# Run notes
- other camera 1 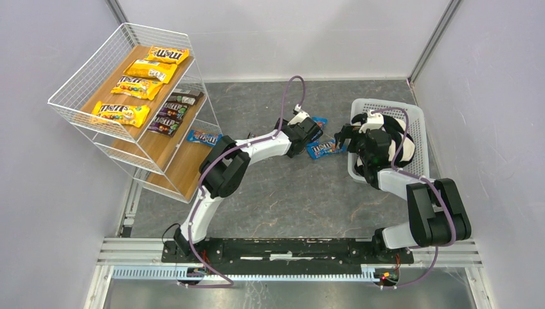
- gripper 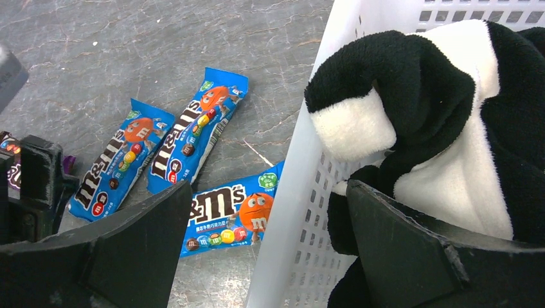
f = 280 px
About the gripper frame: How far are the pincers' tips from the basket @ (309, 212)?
I estimate 2.6 cm.
